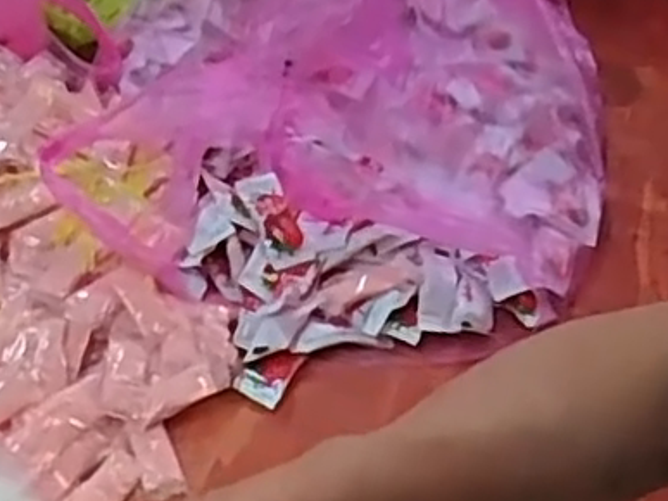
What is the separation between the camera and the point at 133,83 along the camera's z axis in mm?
627

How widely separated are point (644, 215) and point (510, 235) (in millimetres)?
105

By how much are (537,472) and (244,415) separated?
0.192m

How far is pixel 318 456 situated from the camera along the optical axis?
0.324m

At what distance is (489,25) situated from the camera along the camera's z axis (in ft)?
2.164

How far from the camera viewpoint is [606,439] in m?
0.361

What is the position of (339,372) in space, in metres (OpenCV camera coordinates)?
(0.003, 0.063, 0.523)

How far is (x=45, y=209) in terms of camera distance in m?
0.554

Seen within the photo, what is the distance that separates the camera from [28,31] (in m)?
0.639

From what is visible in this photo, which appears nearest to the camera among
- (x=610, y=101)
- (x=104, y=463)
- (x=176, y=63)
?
(x=104, y=463)

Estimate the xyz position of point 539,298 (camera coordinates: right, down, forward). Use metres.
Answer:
(0.111, 0.025, 0.536)

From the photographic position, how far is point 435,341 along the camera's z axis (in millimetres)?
531

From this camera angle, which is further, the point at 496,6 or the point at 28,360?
the point at 496,6

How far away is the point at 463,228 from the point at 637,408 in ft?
0.659

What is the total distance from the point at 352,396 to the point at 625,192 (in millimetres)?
226

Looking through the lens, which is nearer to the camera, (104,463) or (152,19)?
(104,463)

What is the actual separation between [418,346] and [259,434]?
9.5 cm

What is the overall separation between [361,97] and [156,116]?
5.92 inches

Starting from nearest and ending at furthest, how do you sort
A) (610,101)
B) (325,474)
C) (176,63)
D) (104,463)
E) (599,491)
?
(325,474) < (599,491) < (104,463) < (176,63) < (610,101)

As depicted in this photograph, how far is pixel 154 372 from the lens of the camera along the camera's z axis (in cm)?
51.5

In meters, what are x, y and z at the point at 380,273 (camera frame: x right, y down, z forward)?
(0.025, 0.012, 0.534)

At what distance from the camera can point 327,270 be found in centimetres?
55.2
